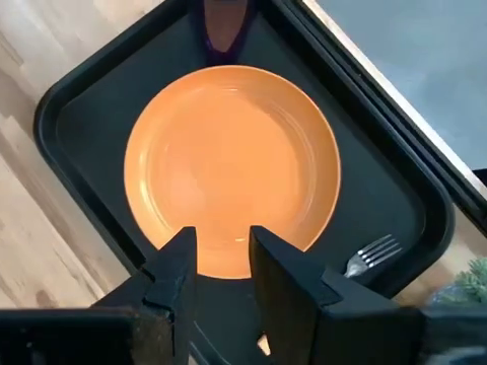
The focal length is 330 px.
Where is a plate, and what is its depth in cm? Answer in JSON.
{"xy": [234, 167], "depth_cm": 41.2}
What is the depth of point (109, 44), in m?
0.418
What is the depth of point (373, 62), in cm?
129.0
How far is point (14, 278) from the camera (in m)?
0.412
